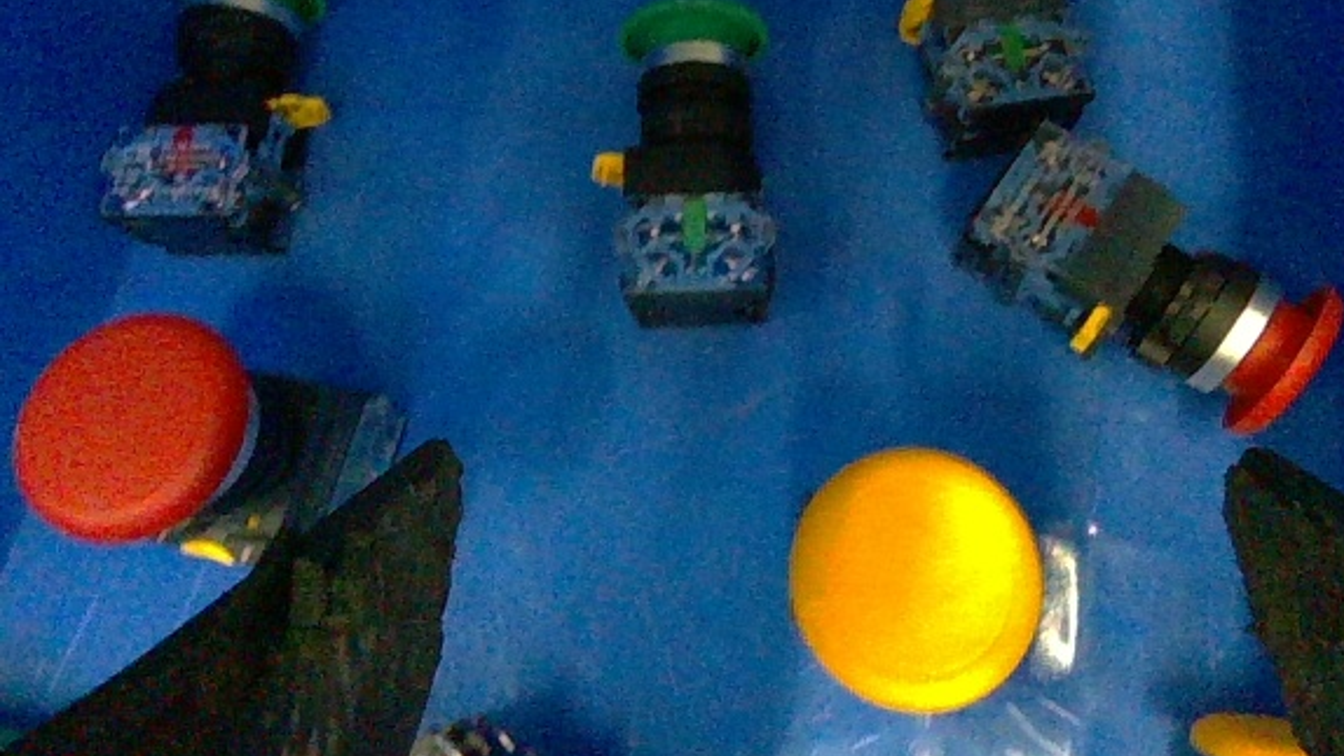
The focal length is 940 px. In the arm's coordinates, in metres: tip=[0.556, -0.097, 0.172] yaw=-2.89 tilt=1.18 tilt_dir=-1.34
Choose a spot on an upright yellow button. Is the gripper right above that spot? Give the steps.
Upright yellow button: pixel (914, 576)
Where the gripper would land: (750, 710)
Error right in the image: about 0.020 m
Error up in the image: about 0.005 m
Image right, in the arm's axes = (cos(yaw), sin(yaw)) = (cos(-2.89), sin(-2.89)) = (-0.969, -0.249)
Image up, in the arm's axes = (-sin(yaw), cos(yaw)) = (0.249, -0.969)
Move = error right * image right + error up * image up = 0.020 * (-0.969, -0.249) + 0.005 * (0.249, -0.969) = (-0.018, -0.010) m
Goal = tip + move = (0.556, -0.097) + (-0.018, -0.010) = (0.538, -0.107) m
Length of the move = sqrt((-0.018)^2 + (-0.010)^2) = 0.021 m
Lined up (within 0.02 m)? 0.021 >= 0.02, so no
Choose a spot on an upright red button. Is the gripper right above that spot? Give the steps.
Upright red button: pixel (129, 427)
Where the gripper would land: (750, 710)
Error right in the image: about -0.110 m
Error up in the image: about 0.028 m
Image right, in the arm's axes = (cos(yaw), sin(yaw)) = (cos(-2.89), sin(-2.89)) = (-0.969, -0.249)
Image up, in the arm's axes = (-sin(yaw), cos(yaw)) = (0.249, -0.969)
Move = error right * image right + error up * image up = -0.110 * (-0.969, -0.249) + 0.028 * (0.249, -0.969) = (0.114, 0.000) m
Goal = tip + move = (0.556, -0.097) + (0.114, 0.000) = (0.670, -0.097) m
Length of the move = sqrt(0.114^2 + 0.000^2) = 0.114 m
Lined up (within 0.02 m)? 0.114 >= 0.02, so no
